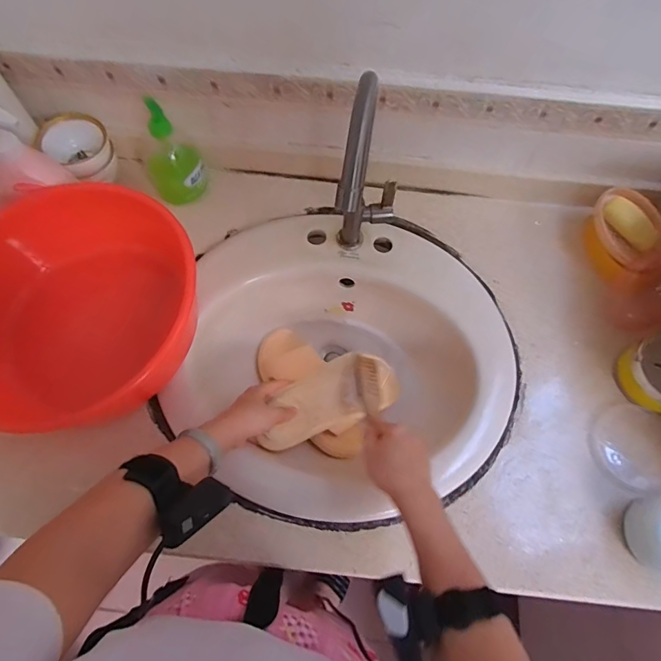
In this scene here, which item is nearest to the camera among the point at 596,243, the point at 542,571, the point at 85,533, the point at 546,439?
the point at 85,533

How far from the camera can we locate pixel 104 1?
597 mm

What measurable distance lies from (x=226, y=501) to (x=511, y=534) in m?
0.353

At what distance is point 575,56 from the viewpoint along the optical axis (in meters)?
0.562

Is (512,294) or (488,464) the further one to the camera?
(512,294)

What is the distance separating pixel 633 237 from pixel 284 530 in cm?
64.4

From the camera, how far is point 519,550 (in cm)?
53.7

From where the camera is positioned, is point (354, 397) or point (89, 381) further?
point (89, 381)

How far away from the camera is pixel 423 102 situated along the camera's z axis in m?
0.617

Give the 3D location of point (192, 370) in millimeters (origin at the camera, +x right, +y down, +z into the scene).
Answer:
(-189, 54, 605)

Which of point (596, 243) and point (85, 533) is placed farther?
point (596, 243)

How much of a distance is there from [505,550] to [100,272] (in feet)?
2.226

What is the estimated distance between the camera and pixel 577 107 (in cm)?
60.5

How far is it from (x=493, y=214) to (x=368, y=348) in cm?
30.5

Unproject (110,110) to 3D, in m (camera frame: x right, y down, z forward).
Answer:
(-0.344, -0.343, 0.690)

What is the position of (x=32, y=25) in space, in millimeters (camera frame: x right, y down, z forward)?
(-406, -416, 602)

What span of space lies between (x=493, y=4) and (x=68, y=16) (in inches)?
21.95

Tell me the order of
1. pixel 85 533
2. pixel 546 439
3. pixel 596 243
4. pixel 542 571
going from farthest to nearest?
pixel 596 243 > pixel 546 439 > pixel 542 571 > pixel 85 533

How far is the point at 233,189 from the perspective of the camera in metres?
0.741

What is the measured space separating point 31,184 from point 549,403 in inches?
30.21

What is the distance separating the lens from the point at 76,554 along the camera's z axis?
1.112 feet

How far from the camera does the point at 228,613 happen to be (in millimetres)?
424

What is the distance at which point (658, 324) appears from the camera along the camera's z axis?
2.043 ft
